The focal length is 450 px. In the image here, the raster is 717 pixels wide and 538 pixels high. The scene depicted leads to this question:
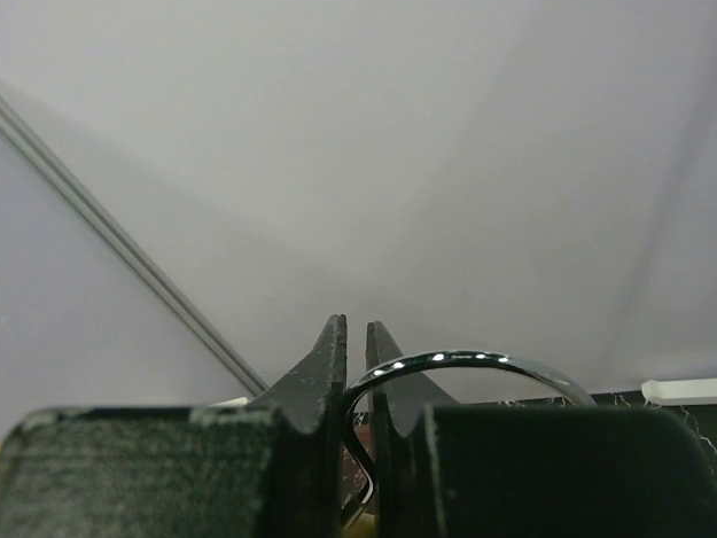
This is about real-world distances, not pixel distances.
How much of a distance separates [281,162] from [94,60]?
284 millimetres

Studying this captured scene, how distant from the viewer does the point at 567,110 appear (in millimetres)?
477

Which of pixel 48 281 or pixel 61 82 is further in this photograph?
pixel 48 281

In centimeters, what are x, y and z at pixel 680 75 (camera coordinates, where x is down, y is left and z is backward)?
(-18.8, -31.3, -42.9)

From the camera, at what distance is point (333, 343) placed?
0.117m

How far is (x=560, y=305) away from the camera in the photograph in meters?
0.638

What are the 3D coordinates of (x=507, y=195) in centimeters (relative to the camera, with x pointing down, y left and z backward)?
(-9.1, -18.5, -55.6)

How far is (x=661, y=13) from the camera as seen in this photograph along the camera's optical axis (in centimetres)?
40.5

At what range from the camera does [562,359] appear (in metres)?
0.702

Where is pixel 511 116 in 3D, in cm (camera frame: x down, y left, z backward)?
(-17.0, -17.0, -49.7)

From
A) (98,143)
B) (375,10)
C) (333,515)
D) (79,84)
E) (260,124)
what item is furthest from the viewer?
(98,143)

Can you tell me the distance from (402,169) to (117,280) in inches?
22.19

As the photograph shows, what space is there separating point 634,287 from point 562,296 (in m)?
0.090

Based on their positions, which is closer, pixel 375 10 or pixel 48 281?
pixel 375 10

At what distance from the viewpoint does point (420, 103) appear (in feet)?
1.697

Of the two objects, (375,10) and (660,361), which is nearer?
(375,10)

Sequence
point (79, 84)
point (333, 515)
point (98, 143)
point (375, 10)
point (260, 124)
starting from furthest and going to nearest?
point (98, 143) > point (79, 84) > point (260, 124) > point (375, 10) > point (333, 515)

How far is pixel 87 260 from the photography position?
0.776 meters

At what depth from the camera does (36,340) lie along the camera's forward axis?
687mm

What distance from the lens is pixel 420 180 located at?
0.577 metres

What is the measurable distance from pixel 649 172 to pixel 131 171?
2.363ft

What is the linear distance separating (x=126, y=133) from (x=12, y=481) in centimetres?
74.4

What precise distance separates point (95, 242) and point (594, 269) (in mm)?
805
